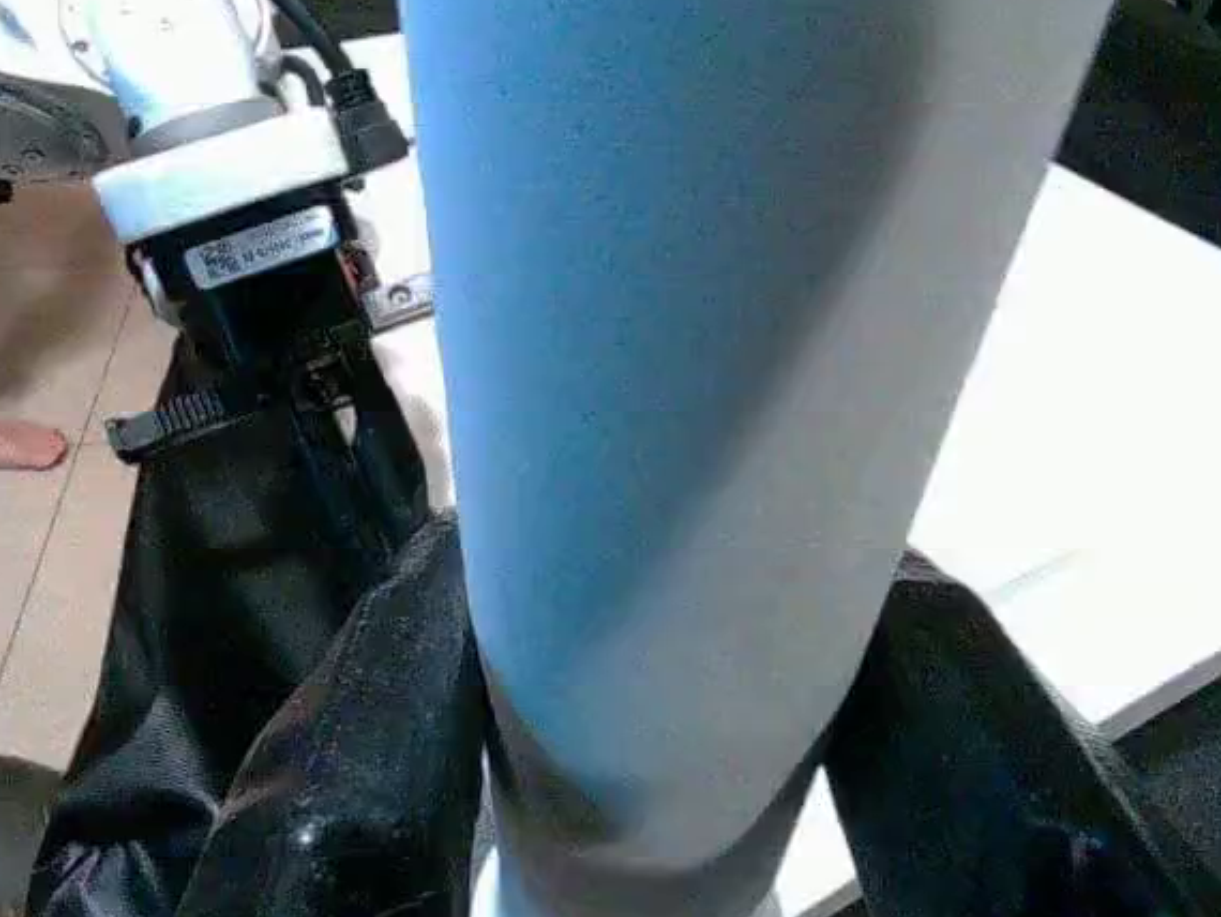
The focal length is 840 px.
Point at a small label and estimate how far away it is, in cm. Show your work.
Pixel: (238, 247)
Edge pixels: (190, 272), (333, 224)
Apparent size = √((333 − 190)² + (272 − 224)²) = 151 px
Actual size ≈ 3.8 cm
Distance from the camera = focal length × actual size / apparent size = 840 × 3.8 / 151 = 21.1 cm
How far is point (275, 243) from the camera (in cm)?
21.0
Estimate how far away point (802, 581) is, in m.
0.07
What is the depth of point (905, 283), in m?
0.05
